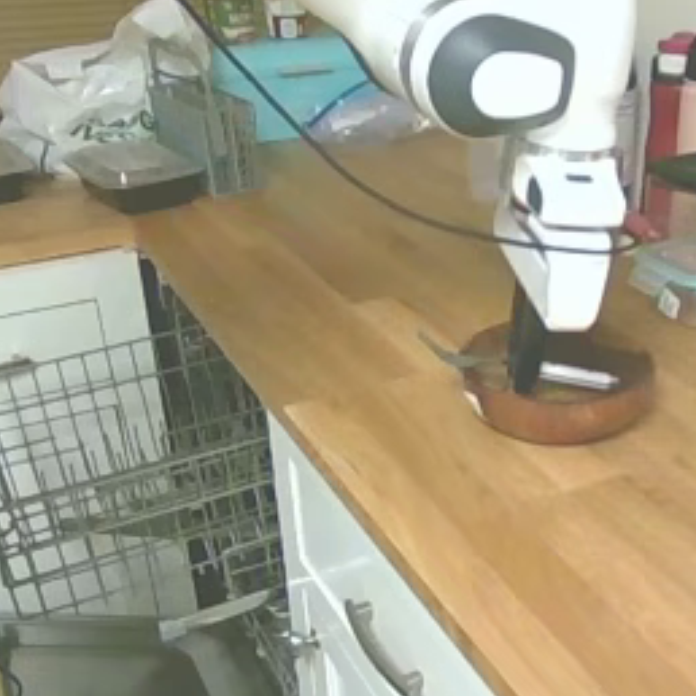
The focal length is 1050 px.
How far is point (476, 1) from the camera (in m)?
0.710
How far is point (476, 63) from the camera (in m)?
0.698
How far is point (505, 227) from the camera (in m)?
0.910
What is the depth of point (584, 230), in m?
0.775
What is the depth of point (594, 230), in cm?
77.7
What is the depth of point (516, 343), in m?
0.902
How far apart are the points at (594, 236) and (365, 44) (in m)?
0.224
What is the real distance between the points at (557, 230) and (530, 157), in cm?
6.4
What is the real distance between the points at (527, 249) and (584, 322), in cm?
9.2
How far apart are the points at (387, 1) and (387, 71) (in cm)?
5.2
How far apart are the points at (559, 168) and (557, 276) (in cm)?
8.4
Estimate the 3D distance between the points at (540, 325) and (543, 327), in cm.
0.4
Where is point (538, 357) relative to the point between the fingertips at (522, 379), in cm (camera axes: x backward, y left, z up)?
2.4, -1.3, 1.7
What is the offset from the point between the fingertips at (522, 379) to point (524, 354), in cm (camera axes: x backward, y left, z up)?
2.8, -0.1, 2.0
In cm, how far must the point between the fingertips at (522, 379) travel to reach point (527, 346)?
4.3
